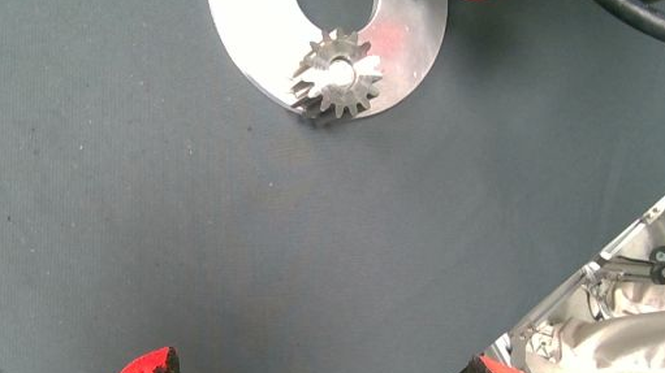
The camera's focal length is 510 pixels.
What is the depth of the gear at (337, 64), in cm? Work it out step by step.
True span ~ 4.0 cm
Edge pixels: (335, 114), (339, 29)
Span in pixels = sqrt((339 - 335)**2 + (114 - 29)**2) = 85 px
Depth = focal length * true span / span in pixels = 510 * 4.0 / 85 = 24.0 cm
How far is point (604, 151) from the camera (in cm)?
34.2
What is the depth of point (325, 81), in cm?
24.7
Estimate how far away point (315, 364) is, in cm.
28.1
